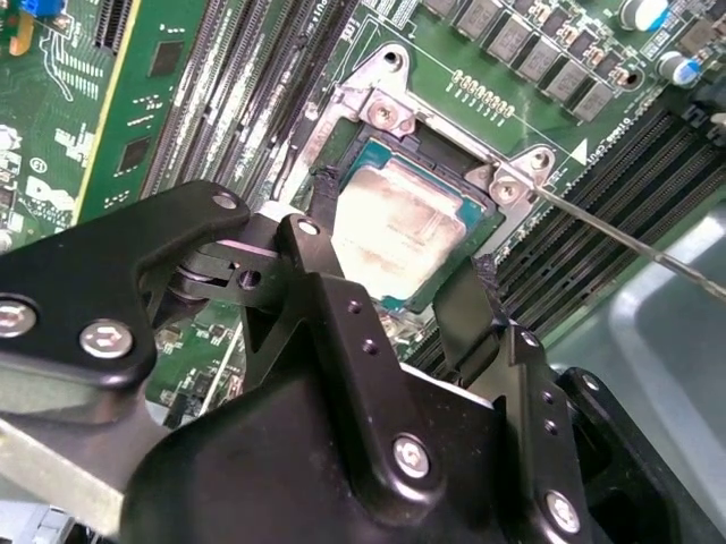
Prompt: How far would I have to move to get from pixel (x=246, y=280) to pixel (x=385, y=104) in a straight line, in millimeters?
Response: 65 millimeters

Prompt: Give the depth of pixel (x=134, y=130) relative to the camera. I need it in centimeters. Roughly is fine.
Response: 12 centimeters

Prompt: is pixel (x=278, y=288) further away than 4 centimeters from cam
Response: Yes

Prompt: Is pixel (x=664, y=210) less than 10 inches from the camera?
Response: Yes

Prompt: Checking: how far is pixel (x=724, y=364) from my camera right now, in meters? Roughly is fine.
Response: 0.13 meters

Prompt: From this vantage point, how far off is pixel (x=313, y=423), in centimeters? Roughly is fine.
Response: 7 centimeters

